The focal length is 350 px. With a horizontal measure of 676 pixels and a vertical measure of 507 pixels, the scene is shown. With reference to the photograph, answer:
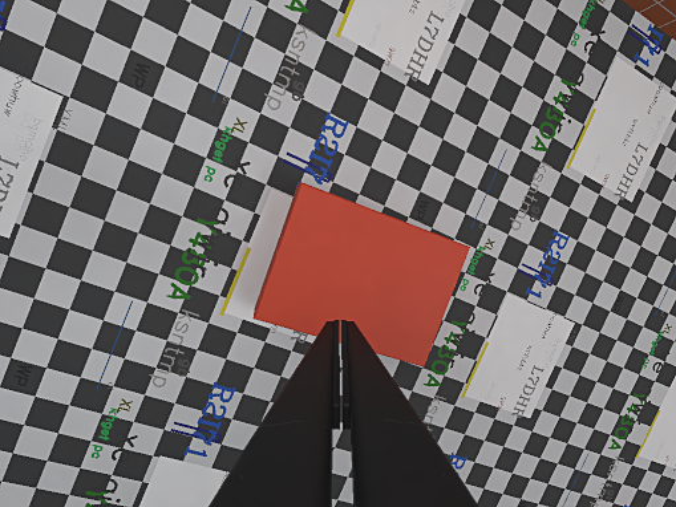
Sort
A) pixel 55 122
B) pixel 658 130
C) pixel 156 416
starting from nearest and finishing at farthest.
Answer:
pixel 55 122
pixel 156 416
pixel 658 130

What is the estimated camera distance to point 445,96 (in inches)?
7.94

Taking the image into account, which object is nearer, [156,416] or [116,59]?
[116,59]

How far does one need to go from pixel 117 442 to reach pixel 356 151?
0.680 feet

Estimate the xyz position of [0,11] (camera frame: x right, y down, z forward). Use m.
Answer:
(-0.151, -0.109, 0.158)

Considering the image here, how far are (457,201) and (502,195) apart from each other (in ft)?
0.100

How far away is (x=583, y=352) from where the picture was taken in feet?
0.804

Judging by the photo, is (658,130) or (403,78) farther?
(658,130)

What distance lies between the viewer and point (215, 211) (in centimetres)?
18.6

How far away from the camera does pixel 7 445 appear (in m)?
0.182

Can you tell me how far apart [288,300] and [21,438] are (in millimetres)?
157

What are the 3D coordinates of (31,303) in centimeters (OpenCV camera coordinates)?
(-15.3, 2.5, 17.6)

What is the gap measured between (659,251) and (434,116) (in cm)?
19.1

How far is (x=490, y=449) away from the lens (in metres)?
0.241

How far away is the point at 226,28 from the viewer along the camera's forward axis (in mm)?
176

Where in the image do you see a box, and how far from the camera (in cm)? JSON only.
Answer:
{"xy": [360, 275], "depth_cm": 18.4}

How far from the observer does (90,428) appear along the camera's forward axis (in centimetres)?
18.9

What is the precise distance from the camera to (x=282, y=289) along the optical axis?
0.177m
